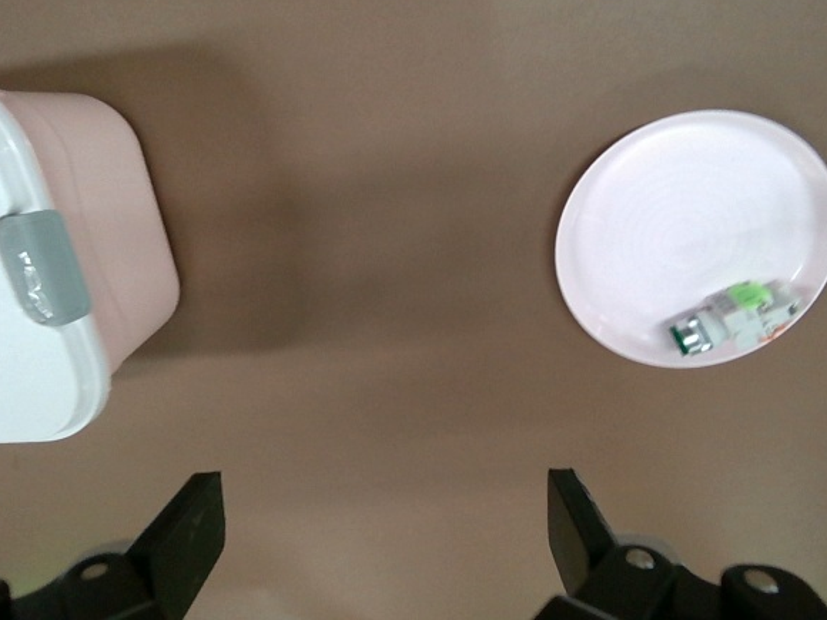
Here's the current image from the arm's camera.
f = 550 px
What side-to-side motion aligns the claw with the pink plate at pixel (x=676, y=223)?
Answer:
right by 7.6 in
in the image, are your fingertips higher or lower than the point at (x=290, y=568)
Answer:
higher
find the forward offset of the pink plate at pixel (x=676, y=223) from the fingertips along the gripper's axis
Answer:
9.2 in
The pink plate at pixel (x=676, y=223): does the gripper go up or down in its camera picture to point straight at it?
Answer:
up
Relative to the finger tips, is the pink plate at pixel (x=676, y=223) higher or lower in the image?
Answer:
higher
